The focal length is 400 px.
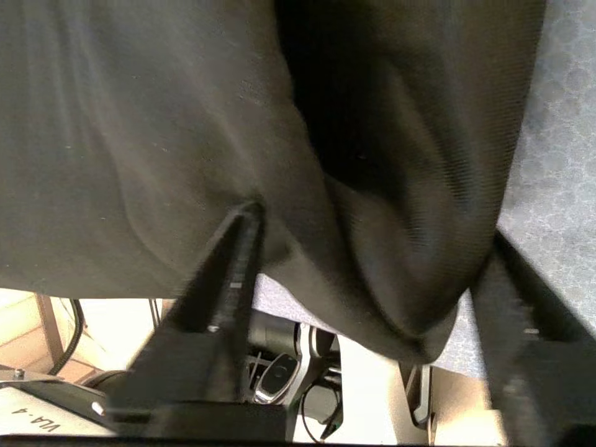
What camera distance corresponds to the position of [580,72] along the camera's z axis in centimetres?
11.6

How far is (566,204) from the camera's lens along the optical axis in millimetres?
130

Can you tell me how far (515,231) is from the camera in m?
0.142

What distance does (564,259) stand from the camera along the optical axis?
137 millimetres

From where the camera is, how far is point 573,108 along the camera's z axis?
0.394 feet

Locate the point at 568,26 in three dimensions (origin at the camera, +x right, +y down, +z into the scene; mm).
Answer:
(81, -59, 113)

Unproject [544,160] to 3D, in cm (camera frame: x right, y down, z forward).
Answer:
(8.3, -2.1, 12.9)

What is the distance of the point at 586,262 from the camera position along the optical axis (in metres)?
0.133

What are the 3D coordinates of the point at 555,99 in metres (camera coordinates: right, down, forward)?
(0.082, -0.040, 0.122)

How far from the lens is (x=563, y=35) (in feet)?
0.377

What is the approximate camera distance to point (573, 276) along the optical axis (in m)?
0.137

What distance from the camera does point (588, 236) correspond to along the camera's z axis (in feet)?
0.427
